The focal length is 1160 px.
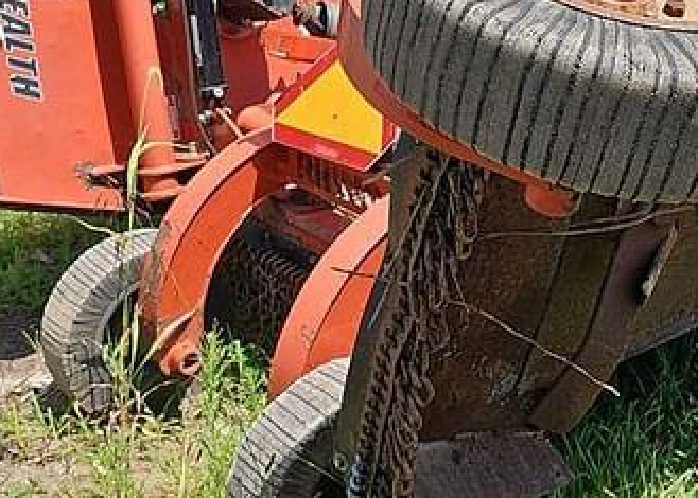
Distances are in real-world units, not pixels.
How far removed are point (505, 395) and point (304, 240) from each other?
0.96 m

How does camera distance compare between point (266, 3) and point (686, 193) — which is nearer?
point (686, 193)

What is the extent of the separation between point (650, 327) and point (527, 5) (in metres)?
1.21

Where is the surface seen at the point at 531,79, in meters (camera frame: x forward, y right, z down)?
(1.32, 0.21, -0.20)

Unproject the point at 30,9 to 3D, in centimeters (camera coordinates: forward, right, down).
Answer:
(297, -81, -61)

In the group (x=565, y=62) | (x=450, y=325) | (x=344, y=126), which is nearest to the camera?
(x=565, y=62)

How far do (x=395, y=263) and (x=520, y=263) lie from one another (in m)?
0.33

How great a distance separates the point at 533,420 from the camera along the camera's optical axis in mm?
2366

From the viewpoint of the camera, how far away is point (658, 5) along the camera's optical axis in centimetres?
156

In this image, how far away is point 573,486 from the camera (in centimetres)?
253

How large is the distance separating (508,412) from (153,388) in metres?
1.11

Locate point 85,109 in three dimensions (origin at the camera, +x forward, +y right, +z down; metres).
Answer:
(3.08, -0.69, -0.37)

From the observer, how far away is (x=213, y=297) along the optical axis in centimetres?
347

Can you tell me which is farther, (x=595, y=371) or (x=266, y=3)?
(x=266, y=3)

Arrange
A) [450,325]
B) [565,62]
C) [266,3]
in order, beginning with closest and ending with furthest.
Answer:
[565,62] < [450,325] < [266,3]

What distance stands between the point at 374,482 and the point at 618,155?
90cm

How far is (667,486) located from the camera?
8.32ft

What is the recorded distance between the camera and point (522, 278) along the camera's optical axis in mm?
2113

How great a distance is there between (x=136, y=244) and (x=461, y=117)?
5.76ft

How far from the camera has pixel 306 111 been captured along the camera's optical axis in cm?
274

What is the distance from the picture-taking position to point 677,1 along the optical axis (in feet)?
5.12

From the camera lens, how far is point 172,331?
2.90 meters

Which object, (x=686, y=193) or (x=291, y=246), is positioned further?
(x=291, y=246)
